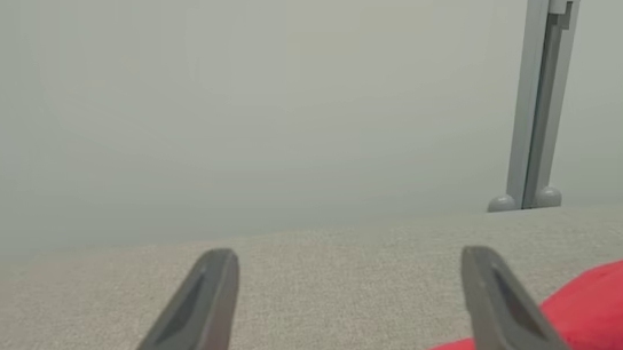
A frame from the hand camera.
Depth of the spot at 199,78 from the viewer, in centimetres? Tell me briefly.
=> 70.5 cm.
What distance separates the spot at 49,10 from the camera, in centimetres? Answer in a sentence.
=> It's roughly 66.2 cm from the lens.
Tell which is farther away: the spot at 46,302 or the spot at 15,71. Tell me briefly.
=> the spot at 15,71
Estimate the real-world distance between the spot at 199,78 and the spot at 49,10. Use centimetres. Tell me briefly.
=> roughly 17.5 cm
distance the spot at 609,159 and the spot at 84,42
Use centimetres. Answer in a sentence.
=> I'd say 72.8 cm.
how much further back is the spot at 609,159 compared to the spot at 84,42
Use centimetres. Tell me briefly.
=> Something like 12.5 cm.
